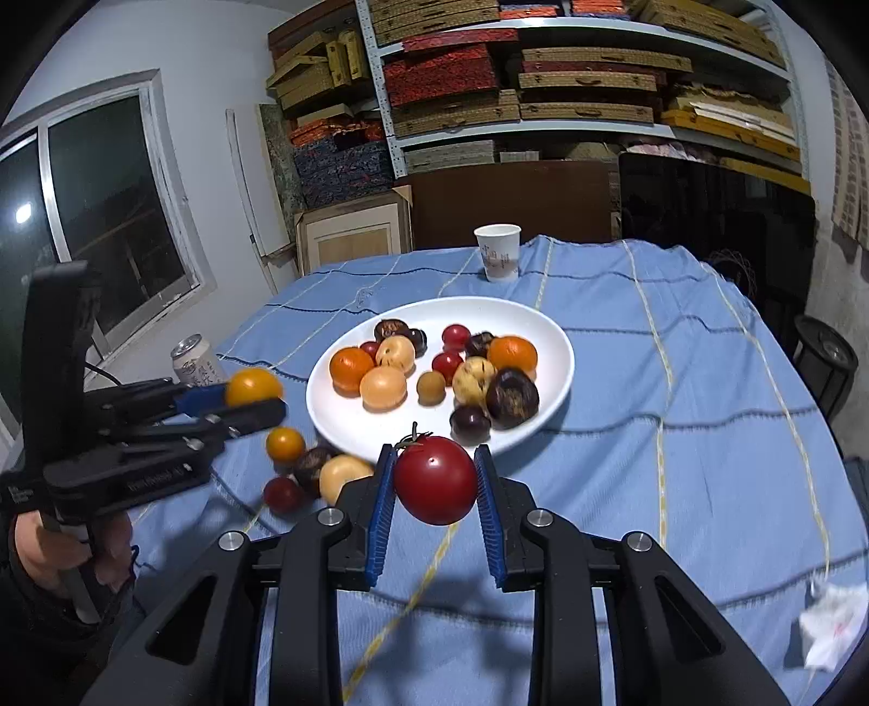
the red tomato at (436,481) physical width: 1.2 inches
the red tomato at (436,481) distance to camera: 4.0 inches
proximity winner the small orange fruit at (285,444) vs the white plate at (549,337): the small orange fruit
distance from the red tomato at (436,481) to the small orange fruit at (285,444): 8.3 inches
